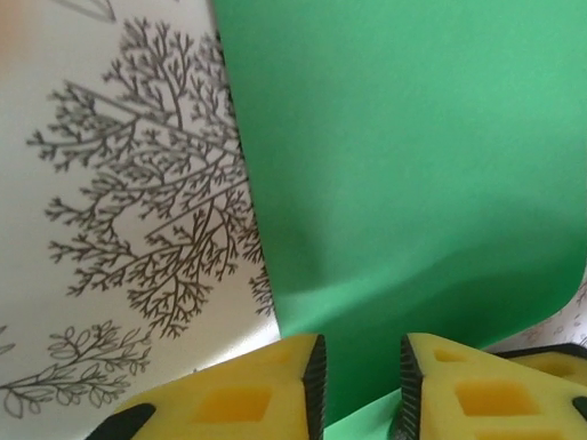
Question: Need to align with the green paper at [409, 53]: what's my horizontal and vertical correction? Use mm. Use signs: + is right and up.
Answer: 11, 55

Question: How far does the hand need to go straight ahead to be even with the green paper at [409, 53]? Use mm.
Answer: 38

